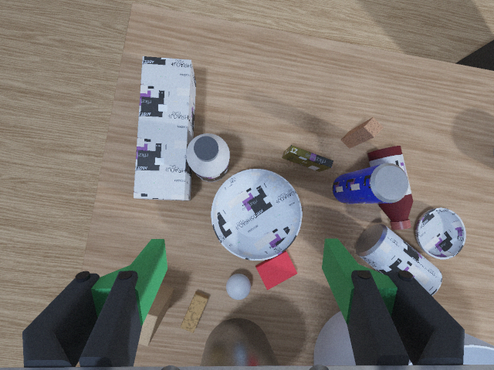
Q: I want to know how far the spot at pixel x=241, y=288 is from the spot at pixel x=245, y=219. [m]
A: 0.11
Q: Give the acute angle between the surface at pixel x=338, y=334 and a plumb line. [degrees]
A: 12
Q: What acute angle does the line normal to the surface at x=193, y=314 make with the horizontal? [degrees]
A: 90
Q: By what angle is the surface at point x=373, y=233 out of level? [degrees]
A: 90
